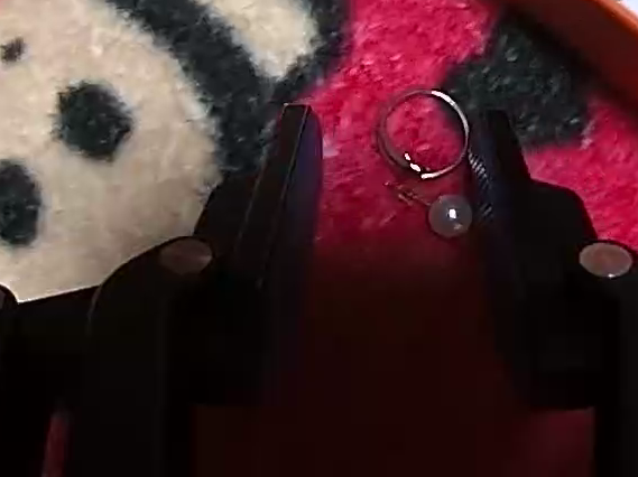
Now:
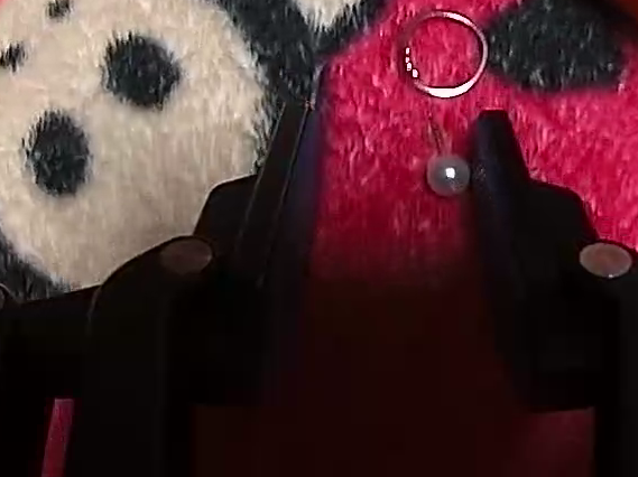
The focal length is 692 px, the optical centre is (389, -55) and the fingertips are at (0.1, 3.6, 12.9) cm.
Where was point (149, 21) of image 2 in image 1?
[101, 68]
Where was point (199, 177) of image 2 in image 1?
[148, 232]
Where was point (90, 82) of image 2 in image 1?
[41, 130]
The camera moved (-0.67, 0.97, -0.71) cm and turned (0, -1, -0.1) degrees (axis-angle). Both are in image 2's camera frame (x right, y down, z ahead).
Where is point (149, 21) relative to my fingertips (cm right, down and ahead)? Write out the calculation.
Match in image 1: (101, 68)
Lens distortion: too large to triangulate
Depth ≈ 15.0 cm
Right of the camera ≈ -5.5 cm
Down from the camera ≈ 1.7 cm
Offset = (right, down, depth) − fingertips = (-5.5, 1.7, 15.0) − (0.1, 3.6, 12.9) = (-5.6, -1.9, 2.1) cm
If I closed now, would that point be between the fingertips? no
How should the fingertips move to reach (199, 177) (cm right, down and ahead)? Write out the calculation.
Match in image 1: (148, 232)
Lens distortion: too large to triangulate
Depth ≈ 12.9 cm
Right of the camera ≈ -3.8 cm
Down from the camera ≈ 4.6 cm
Offset = (right, down, depth) − fingertips = (-3.8, 4.6, 12.9) − (0.1, 3.6, 12.9) = (-3.9, 1.0, 0.0) cm
If I closed now, would that point be between the fingertips? maybe
